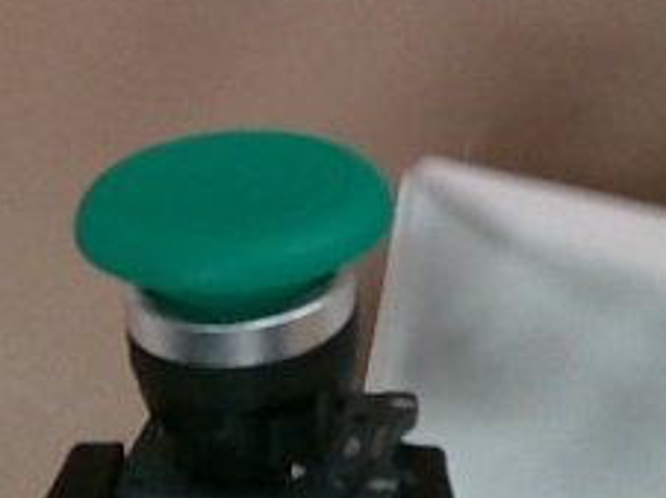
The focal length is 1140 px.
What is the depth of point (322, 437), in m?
0.144
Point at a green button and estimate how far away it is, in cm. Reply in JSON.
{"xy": [228, 222], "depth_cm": 13.8}
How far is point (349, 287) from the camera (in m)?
0.141
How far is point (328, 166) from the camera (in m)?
0.150
